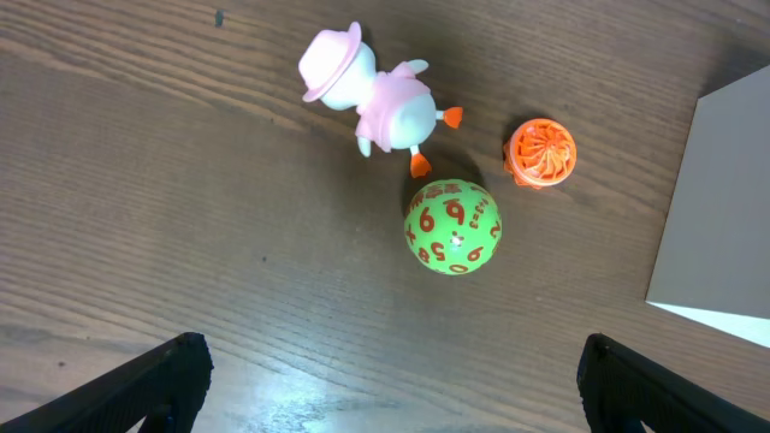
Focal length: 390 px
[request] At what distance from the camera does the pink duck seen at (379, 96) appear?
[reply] 27.8 centimetres
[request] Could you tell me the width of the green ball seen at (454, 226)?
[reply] 6.2 centimetres
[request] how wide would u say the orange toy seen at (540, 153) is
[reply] 5.4 centimetres
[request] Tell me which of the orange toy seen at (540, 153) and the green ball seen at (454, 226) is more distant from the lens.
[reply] the orange toy
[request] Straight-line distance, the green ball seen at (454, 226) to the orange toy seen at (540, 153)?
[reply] 10.6 centimetres
